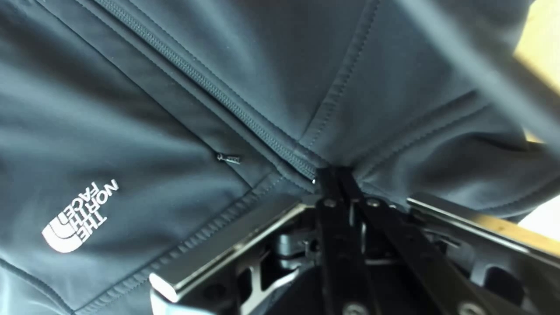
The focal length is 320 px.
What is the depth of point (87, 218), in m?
0.21
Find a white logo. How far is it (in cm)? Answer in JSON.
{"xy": [71, 228], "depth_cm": 21.1}
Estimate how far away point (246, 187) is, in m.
0.19
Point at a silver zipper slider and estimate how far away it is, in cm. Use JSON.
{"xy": [230, 159], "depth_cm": 19.1}
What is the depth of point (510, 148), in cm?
16.6
